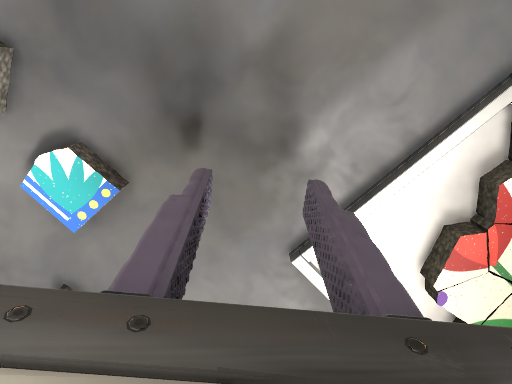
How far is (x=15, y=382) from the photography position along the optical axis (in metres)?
0.054

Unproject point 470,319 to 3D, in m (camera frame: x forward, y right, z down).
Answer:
(0.264, 0.169, 0.100)

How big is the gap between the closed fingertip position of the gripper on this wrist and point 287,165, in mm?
51

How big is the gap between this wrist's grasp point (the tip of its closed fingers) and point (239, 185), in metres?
0.048

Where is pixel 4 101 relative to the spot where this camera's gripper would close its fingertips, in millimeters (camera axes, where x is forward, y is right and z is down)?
(19, -172, -61)

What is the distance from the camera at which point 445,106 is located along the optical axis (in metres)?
0.239

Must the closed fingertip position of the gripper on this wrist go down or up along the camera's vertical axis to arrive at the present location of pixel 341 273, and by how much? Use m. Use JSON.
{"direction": "down", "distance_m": 0.030}

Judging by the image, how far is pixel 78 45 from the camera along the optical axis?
22.1cm

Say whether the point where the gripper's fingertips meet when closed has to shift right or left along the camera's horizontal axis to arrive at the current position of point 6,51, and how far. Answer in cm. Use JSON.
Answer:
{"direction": "left", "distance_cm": 16.1}

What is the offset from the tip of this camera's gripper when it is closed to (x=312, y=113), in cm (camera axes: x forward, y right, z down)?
(3.0, 3.9, -5.6)

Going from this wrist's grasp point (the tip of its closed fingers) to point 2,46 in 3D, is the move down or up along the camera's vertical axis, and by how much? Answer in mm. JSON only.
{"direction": "up", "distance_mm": 91}

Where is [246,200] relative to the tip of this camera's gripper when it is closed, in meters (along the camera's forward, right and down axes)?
(0.049, -0.009, 0.006)

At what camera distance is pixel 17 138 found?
0.783 feet

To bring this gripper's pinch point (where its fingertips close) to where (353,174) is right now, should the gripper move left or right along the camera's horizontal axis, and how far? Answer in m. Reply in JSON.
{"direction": "right", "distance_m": 0.072}

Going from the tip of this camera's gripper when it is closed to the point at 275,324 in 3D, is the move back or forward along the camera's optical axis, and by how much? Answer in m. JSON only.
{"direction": "back", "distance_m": 0.136}

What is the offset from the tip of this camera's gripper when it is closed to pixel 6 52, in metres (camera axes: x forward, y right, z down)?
(0.006, -0.161, -0.089)

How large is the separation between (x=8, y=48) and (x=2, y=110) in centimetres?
4.1

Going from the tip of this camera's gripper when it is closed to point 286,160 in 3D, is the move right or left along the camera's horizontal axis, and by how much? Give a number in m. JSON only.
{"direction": "right", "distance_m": 0.021}
